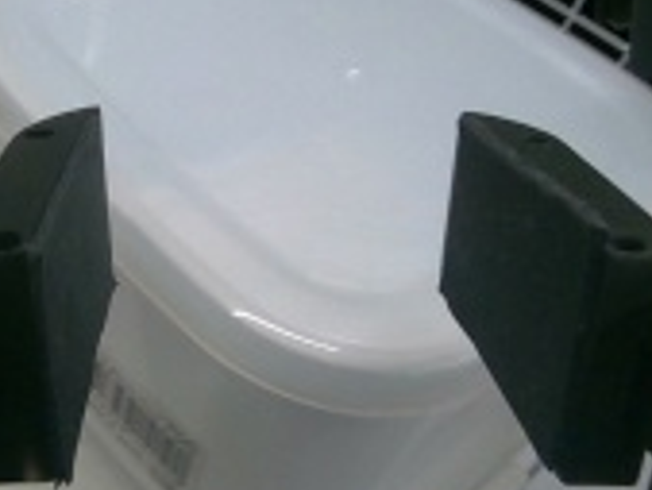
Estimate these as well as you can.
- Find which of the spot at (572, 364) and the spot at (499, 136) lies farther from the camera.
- The spot at (499, 136).
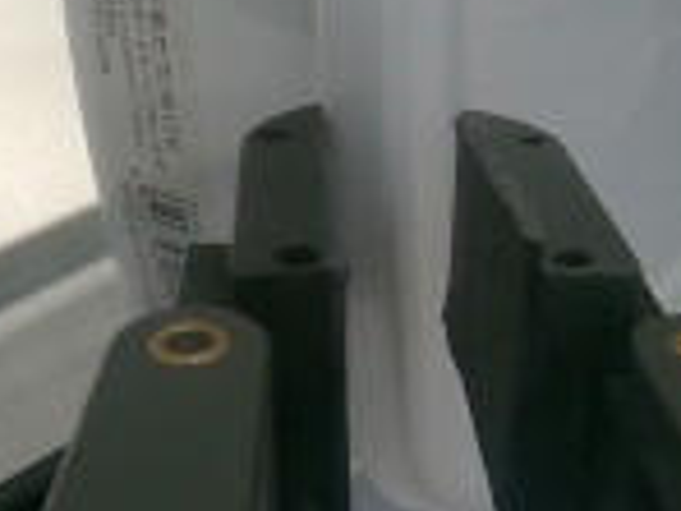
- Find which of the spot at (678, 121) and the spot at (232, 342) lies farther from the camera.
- The spot at (678, 121).
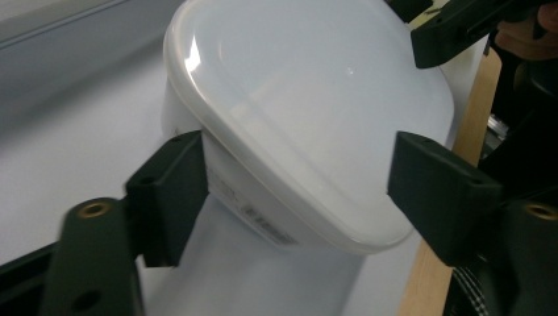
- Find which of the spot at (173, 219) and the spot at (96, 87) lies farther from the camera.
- The spot at (96, 87).
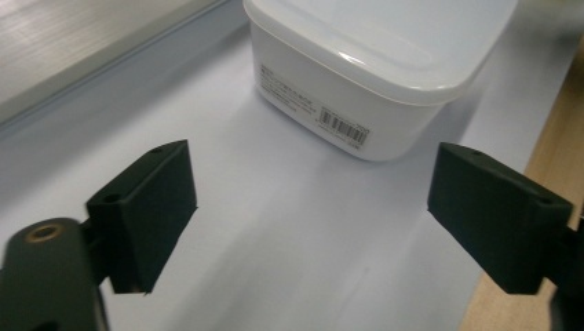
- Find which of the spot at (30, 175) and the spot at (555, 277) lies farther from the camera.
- The spot at (30, 175).
